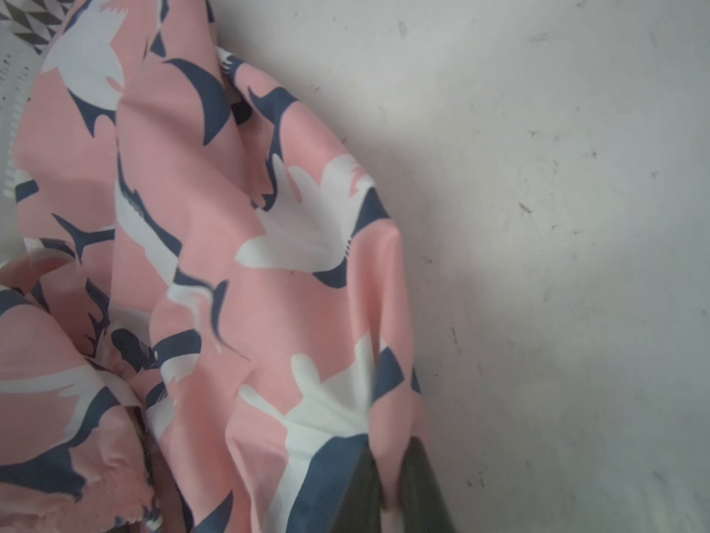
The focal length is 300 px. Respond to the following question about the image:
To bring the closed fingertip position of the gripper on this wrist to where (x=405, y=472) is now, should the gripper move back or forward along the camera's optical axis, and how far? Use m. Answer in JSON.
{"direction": "back", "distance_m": 0.019}

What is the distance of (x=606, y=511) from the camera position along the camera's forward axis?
8.8 cm

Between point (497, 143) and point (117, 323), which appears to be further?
point (117, 323)

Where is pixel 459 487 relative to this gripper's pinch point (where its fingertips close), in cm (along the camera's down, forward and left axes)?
(2.3, 1.5, -3.3)

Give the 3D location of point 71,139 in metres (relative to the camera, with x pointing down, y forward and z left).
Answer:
(-0.080, 0.205, 0.192)

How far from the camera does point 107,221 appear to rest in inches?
7.53

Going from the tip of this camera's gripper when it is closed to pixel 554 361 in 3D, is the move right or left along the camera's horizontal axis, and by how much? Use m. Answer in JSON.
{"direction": "right", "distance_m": 0.061}

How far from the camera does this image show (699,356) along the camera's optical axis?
0.270 feet

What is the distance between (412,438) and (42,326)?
19.7 centimetres

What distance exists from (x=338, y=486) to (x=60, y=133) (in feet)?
0.895

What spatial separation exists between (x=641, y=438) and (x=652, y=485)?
1.2cm

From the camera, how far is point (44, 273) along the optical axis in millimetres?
197

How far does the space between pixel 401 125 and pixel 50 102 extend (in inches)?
9.99

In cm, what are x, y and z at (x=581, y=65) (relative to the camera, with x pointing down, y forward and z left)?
(-6.4, 10.2, -7.7)

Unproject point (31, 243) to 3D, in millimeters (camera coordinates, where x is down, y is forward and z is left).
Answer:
(-14, 200, 215)

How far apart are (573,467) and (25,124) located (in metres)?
0.363

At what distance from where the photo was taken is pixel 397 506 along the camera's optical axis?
7.3 centimetres

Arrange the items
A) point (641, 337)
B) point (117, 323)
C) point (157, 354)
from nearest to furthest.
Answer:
point (641, 337) → point (157, 354) → point (117, 323)

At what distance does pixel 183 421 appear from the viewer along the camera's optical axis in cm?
12.3

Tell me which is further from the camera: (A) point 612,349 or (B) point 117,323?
(B) point 117,323

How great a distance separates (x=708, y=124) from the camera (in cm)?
8.6

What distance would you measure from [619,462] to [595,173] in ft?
0.275

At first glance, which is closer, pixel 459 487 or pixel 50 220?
pixel 459 487

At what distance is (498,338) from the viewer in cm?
10.6

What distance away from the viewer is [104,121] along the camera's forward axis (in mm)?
193

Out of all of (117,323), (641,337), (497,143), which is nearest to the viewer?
(641,337)

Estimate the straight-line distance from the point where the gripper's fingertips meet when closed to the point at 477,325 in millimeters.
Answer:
54
